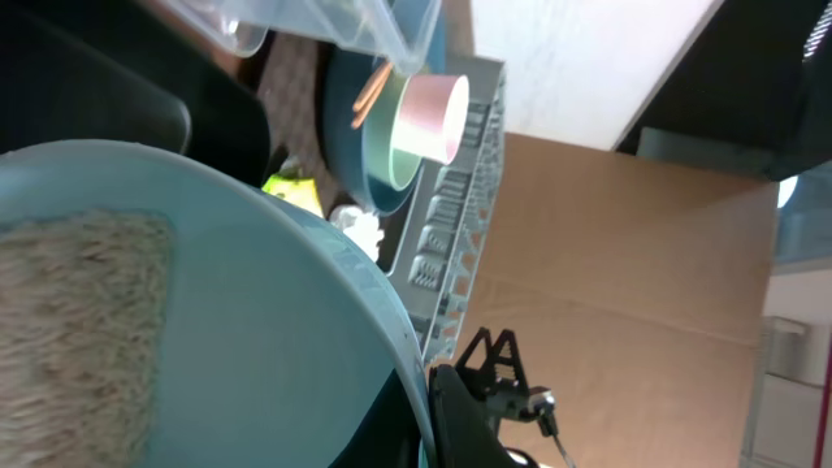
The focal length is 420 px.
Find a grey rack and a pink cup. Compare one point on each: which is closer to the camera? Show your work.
Grey rack: pixel (432, 274), depth ~ 52.5 cm
Pink cup: pixel (432, 116), depth ~ 34.1 cm
Comparison: 34.1 < 52.5
Closer to the camera: pink cup
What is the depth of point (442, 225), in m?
0.535
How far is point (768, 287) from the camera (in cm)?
96.9
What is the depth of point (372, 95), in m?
0.260
